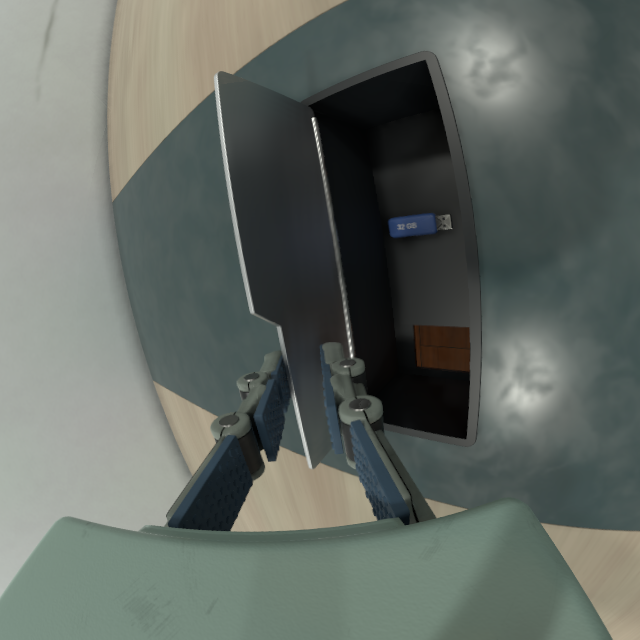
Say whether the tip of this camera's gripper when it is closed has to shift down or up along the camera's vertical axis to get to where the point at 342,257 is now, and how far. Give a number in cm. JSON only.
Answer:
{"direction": "up", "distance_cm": 8.0}

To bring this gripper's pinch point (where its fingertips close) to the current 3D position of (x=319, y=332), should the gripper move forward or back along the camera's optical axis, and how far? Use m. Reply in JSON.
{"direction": "forward", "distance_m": 0.027}

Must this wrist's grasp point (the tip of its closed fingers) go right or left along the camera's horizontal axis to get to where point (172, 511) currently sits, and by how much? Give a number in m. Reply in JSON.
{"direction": "left", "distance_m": 0.032}

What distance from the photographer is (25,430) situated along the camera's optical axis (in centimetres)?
38.3

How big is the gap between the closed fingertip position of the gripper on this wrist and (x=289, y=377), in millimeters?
9

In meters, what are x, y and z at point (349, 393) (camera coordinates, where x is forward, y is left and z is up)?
(0.122, -0.012, -0.030)

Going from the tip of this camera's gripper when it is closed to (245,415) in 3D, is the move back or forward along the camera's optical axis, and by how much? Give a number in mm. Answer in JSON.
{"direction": "back", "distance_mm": 54}

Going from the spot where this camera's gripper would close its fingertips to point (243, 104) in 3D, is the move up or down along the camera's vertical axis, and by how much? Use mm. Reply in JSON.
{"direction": "up", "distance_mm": 147}

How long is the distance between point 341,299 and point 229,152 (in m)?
0.126

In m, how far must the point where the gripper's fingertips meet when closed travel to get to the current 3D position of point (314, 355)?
0.025

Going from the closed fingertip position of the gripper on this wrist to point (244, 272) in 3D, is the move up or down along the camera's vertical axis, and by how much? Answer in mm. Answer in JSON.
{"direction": "up", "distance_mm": 55}

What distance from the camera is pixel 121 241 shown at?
520 millimetres

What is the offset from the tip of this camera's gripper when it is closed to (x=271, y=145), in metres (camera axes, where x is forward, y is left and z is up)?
(-0.013, 0.019, 0.131)

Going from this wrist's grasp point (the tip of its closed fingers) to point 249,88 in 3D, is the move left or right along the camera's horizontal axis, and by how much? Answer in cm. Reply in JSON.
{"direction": "left", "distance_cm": 3.1}

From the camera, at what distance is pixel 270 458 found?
11.8cm

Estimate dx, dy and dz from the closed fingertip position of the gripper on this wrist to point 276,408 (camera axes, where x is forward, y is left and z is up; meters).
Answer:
(-0.030, 0.012, -0.008)

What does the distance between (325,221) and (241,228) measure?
8.0 centimetres

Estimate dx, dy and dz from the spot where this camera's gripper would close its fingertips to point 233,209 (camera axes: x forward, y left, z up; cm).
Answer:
(-3.3, 3.2, 8.4)

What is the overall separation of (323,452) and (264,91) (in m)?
0.233

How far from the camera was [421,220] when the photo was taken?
24.1 cm
